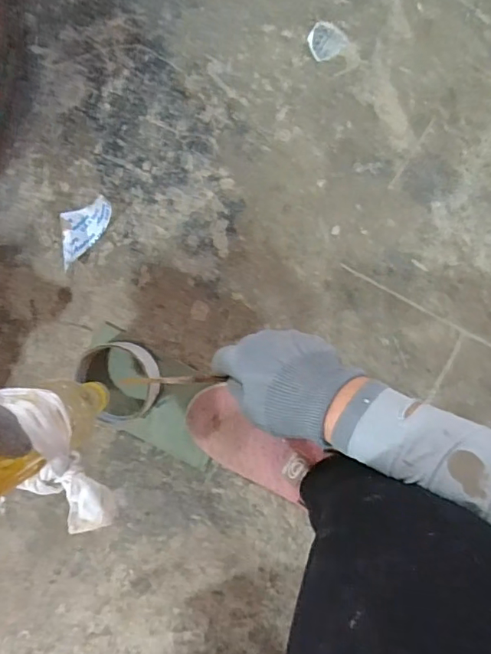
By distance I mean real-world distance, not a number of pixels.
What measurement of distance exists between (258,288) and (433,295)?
18.4 cm

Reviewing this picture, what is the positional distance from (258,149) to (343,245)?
5.32 inches

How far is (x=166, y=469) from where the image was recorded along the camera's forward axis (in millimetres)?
547

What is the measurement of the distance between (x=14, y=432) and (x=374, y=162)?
1.406 feet

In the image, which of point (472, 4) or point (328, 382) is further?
point (472, 4)

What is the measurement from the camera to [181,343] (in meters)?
0.545

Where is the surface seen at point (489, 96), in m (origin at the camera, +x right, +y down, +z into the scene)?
(0.251, -0.238, 0.534)

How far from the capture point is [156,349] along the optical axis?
544 millimetres

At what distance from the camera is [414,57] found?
0.539 metres

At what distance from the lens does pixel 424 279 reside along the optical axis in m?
0.537

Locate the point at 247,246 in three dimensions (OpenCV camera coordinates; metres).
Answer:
(0.002, -0.085, 0.541)

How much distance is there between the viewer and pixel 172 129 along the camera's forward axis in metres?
0.547

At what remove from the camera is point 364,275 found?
0.537 m

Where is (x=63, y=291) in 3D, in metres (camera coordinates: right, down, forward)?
(-0.196, -0.038, 0.551)

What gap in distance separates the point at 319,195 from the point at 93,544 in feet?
1.473

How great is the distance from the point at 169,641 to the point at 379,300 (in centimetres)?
43.2

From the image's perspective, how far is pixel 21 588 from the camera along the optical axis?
0.555 meters

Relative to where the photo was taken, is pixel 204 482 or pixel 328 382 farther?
pixel 204 482

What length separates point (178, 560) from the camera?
54.9cm

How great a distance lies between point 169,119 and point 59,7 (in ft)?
0.564
